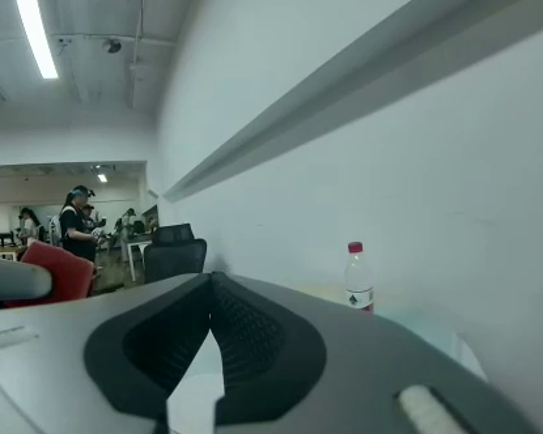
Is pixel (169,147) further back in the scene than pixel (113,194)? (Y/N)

N

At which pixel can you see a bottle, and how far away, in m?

(353,279), 0.45 meters

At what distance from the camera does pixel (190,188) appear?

Pixel (190,188) sits about 2.04 meters away.

